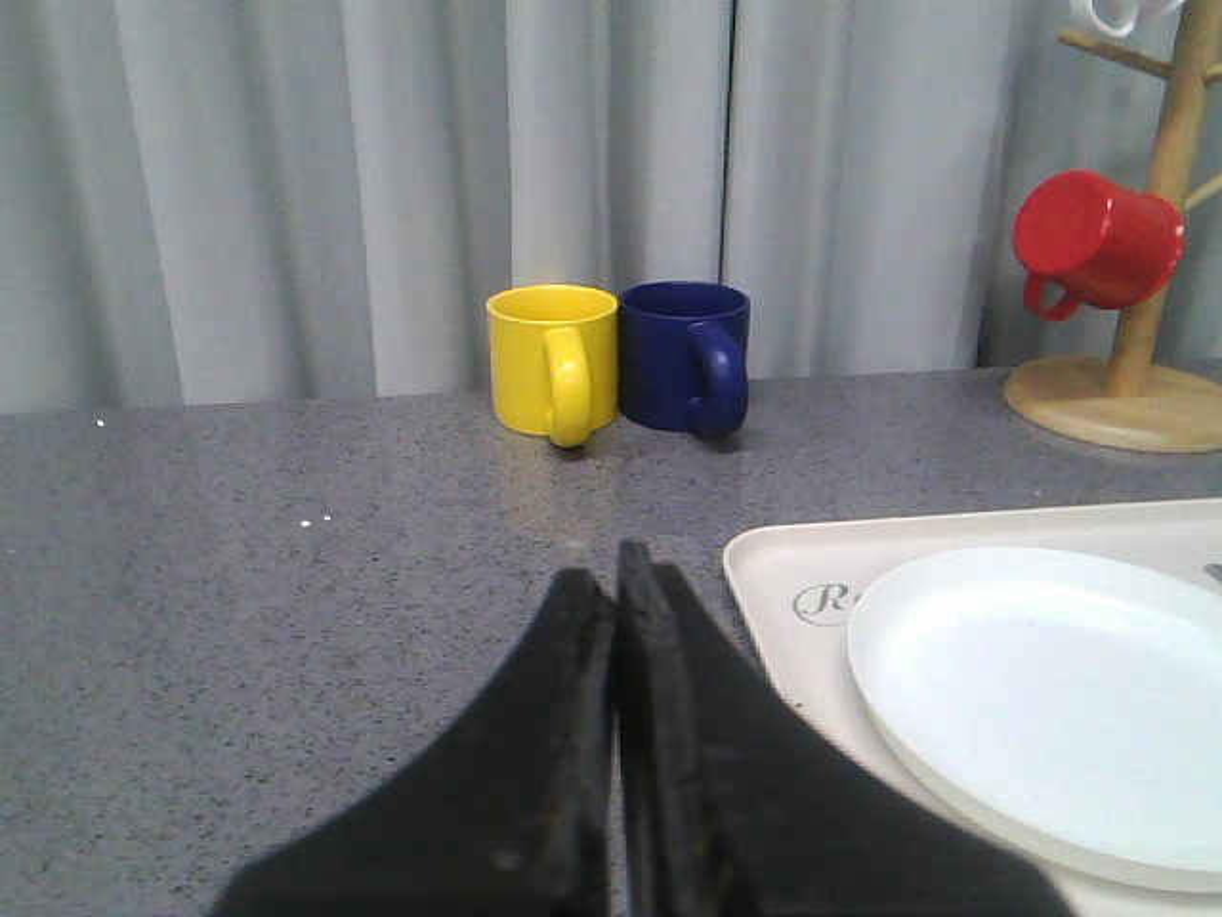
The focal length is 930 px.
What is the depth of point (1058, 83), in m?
0.663
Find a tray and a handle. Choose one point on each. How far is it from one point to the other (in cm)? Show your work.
Tray: at (799, 577), depth ≈ 46.8 cm
Handle: at (566, 421), depth ≈ 58.1 cm
Offset in the image plane ≈ 14.5 cm
Depth offset = 58.1 - 46.8 = 11.3 cm
Straight-line distance = sqrt(offset in the image plane^2 + depth offset^2) = sqrt(14.5^2 + 11.3^2) = 18.4 cm
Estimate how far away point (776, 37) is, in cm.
61.5
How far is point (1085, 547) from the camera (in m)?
0.494
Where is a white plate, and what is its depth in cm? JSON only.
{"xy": [1041, 682], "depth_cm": 39.3}
